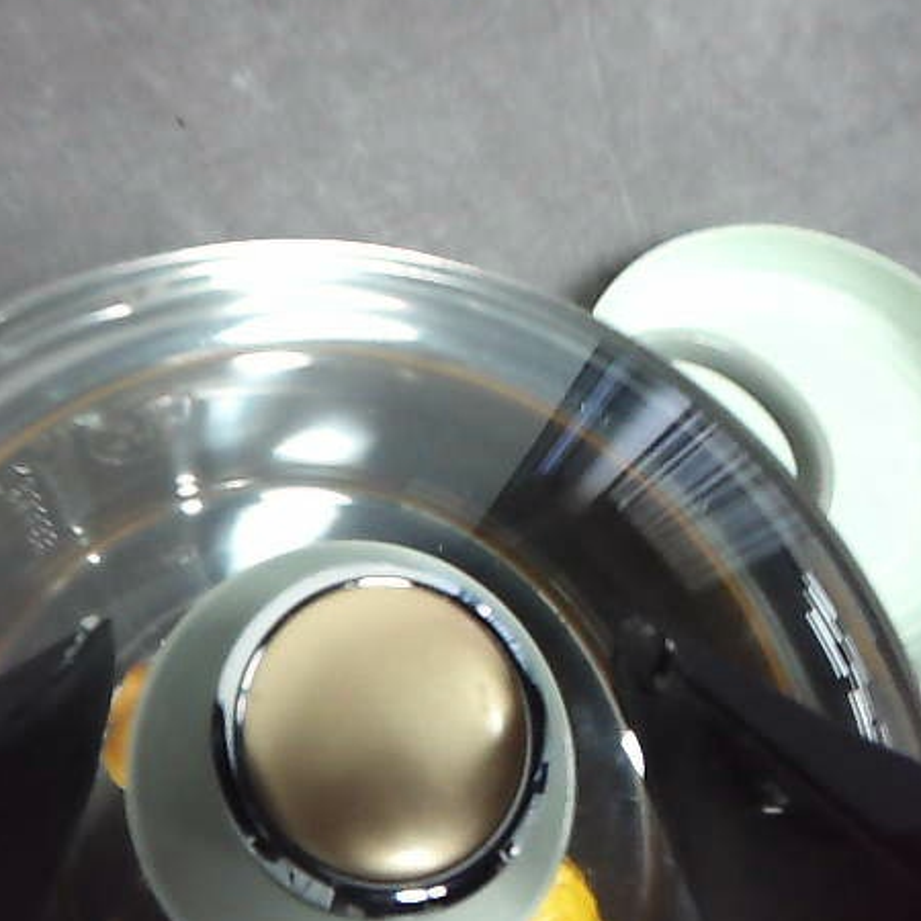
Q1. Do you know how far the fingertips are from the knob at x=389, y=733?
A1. About 0.014 meters.

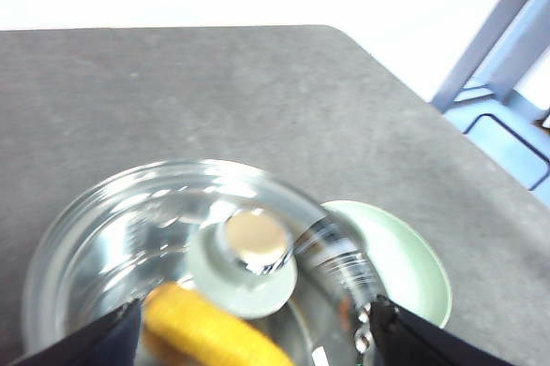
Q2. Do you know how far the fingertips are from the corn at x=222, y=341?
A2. About 0.113 meters.

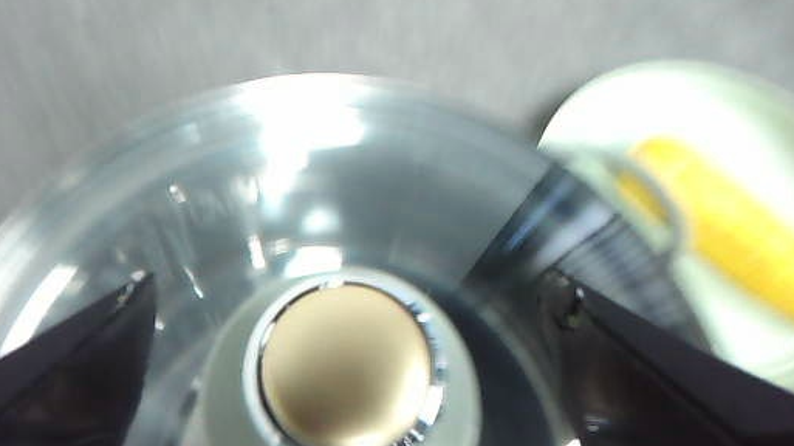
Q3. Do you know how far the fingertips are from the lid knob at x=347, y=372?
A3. About 0.033 meters.

